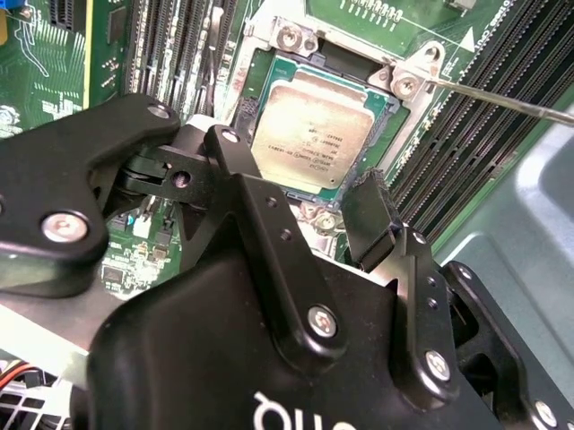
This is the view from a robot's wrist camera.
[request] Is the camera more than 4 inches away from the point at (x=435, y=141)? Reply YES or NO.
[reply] YES
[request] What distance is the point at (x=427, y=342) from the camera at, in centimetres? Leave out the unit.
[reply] 8.0
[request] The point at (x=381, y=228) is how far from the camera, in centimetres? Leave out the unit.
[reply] 12.9
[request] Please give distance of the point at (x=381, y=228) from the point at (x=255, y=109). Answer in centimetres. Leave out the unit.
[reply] 6.7
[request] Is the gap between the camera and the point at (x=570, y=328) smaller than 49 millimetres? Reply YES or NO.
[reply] NO
